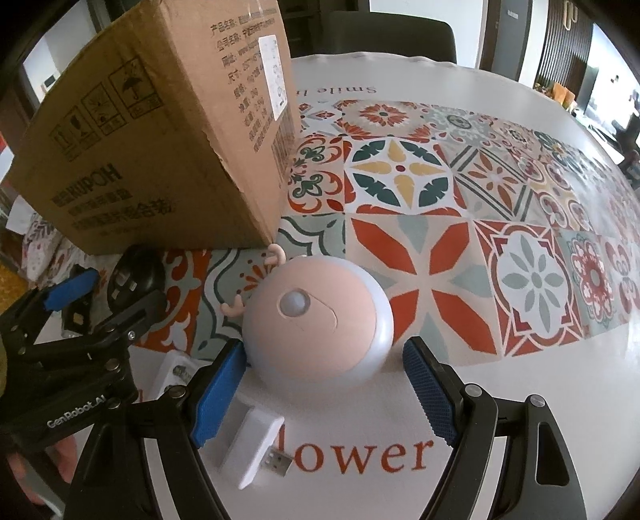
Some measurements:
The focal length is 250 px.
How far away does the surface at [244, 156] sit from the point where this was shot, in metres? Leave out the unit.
0.102
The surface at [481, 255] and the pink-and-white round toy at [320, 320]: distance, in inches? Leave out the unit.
4.6
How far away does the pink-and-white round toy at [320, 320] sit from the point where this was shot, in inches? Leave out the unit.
3.8
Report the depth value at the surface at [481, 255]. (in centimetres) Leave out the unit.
13.8
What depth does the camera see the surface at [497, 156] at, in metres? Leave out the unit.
0.181
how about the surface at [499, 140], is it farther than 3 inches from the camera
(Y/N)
Y
